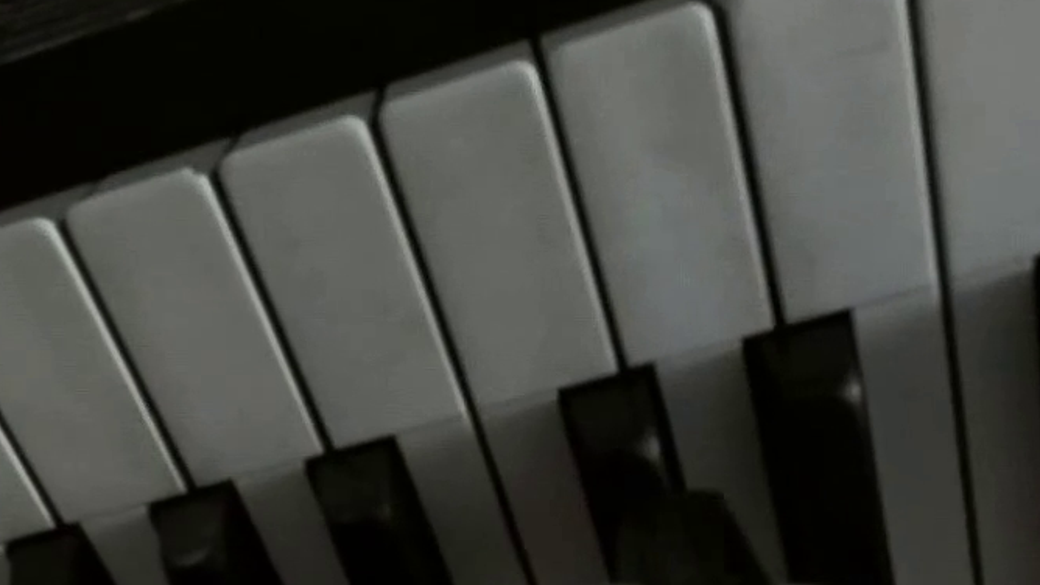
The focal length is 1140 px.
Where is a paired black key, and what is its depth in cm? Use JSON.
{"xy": [609, 445], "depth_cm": 16.9}
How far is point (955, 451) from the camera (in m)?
0.17
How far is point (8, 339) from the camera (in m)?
0.17
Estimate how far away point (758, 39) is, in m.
0.15
